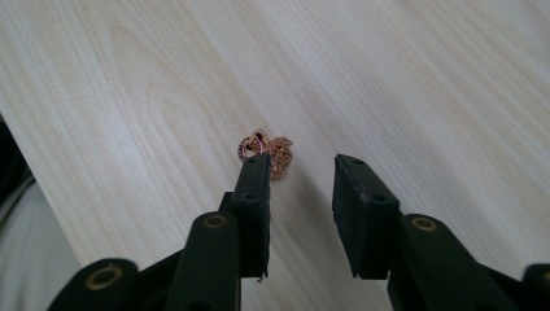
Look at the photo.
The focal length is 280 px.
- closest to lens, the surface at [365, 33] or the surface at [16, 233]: the surface at [365, 33]
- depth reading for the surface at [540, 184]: 127 millimetres
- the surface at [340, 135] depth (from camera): 133 millimetres
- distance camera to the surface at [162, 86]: 139 millimetres
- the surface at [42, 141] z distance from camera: 136 millimetres
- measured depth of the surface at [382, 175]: 129 millimetres
